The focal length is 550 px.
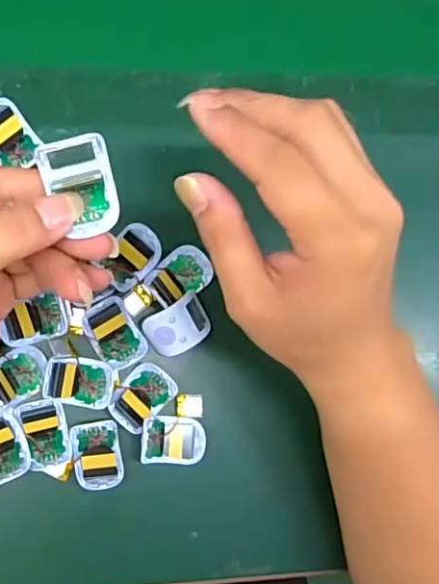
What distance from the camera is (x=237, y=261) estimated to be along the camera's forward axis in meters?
0.265

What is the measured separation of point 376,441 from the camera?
304 mm

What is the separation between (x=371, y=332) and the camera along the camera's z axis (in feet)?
0.931

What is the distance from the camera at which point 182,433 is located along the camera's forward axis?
0.347 meters

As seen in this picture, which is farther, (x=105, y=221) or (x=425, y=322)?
(x=425, y=322)

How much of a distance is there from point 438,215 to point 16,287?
11.80 inches

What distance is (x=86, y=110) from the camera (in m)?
0.361

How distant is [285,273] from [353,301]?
0.106 feet

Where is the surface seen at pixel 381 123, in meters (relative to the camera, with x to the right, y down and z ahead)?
(0.103, -0.107, 0.419)

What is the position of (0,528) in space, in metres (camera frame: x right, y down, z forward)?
(-0.142, 0.154, 0.323)

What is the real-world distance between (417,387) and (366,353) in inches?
2.25

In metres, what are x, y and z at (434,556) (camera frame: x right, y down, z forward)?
(0.121, 0.154, 0.324)

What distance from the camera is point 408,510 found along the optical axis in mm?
319

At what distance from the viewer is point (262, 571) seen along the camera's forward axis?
35.6 centimetres

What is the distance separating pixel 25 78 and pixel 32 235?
166mm

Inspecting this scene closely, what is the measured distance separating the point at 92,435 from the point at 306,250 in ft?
0.562

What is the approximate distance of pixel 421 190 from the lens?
426mm

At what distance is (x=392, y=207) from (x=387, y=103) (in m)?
0.190

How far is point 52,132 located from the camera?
354 millimetres
